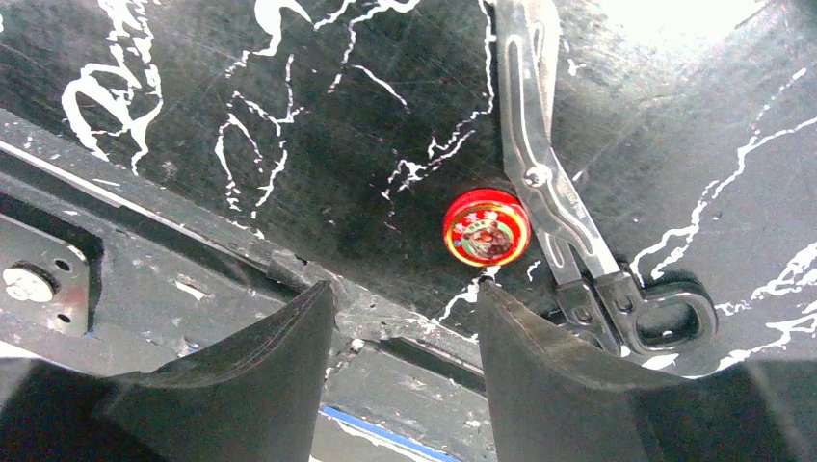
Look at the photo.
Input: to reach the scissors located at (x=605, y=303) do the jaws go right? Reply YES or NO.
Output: YES
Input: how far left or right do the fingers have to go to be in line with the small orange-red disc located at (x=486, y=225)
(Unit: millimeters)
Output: Right by 25 mm
